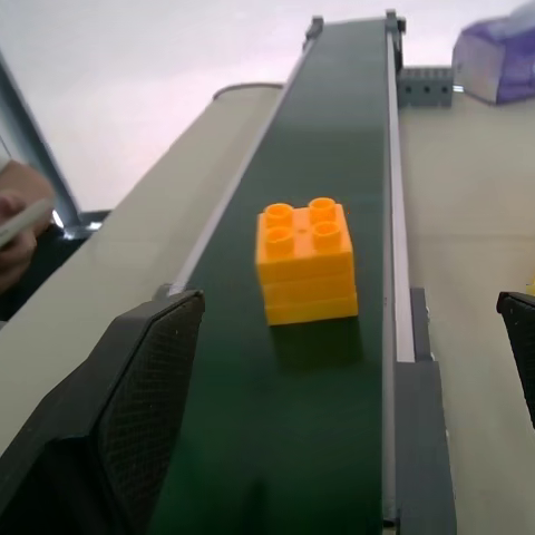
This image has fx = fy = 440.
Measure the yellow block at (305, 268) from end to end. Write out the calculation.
True size ~ 4.2 cm
Edge pixels: (298, 208), (312, 322)
Size in pixels = sqrt((312 - 298)**2 + (322 - 208)**2) = 115 px
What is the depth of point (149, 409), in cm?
7.1
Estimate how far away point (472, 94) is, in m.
0.51
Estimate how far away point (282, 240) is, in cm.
14.5
